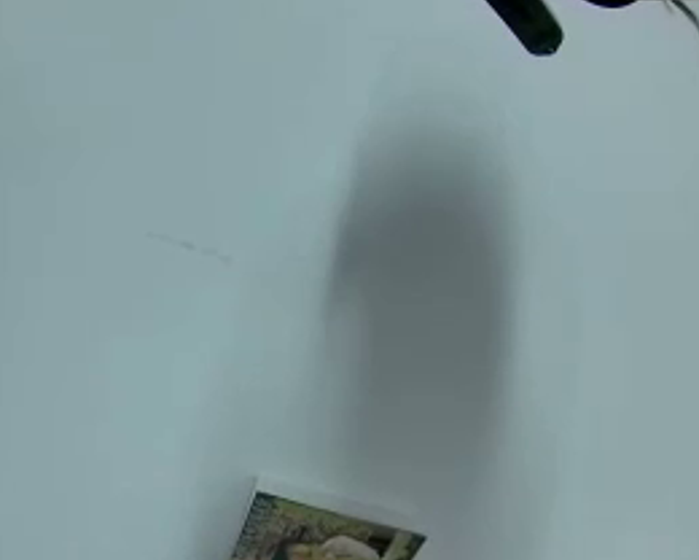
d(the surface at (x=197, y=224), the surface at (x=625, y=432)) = 24.1 inches.
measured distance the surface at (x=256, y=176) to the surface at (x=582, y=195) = 15.3 inches.
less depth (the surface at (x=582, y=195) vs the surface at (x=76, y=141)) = The surface at (x=76, y=141).
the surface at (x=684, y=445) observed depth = 20.2 inches.
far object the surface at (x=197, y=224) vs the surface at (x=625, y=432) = The surface at (x=625, y=432).
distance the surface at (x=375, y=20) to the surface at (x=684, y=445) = 29.3 inches.
